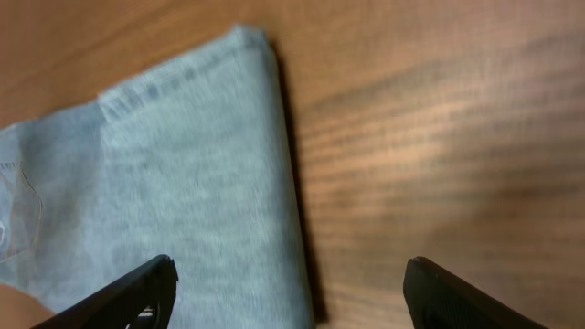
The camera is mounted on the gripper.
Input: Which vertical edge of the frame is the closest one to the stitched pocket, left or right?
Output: Left.
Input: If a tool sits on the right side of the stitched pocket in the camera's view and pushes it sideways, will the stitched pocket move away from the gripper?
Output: Yes.
